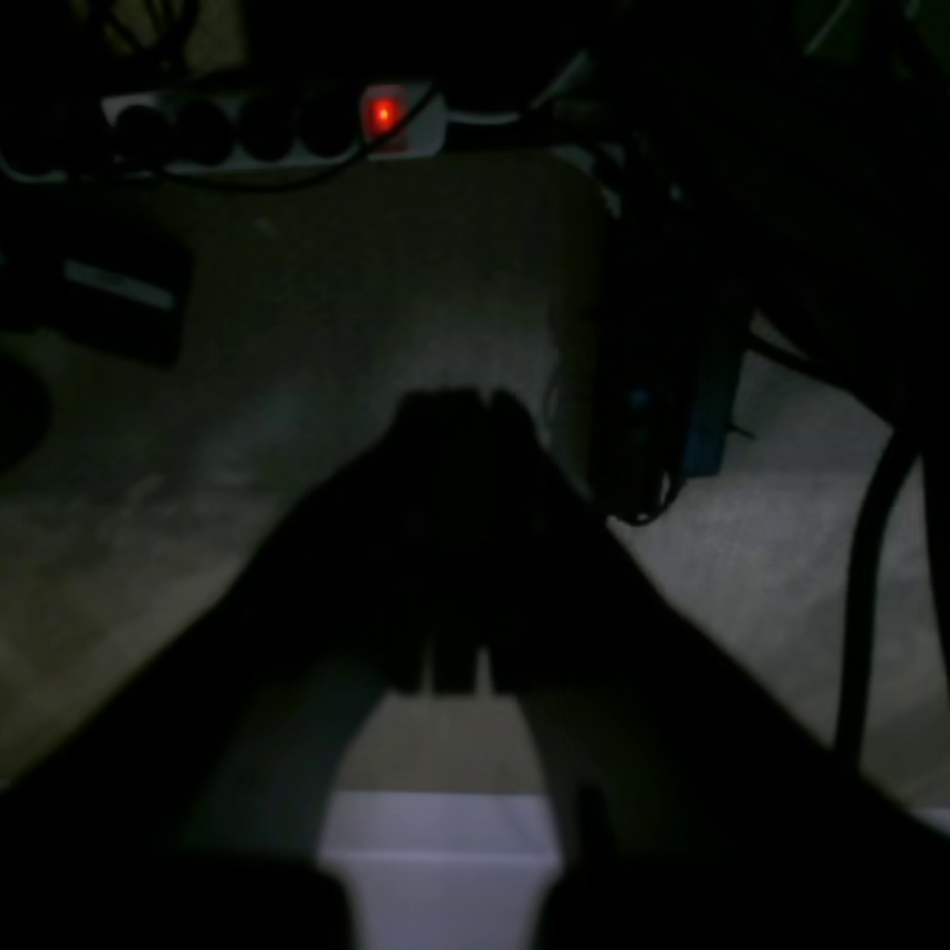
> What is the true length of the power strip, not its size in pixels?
20.8 centimetres
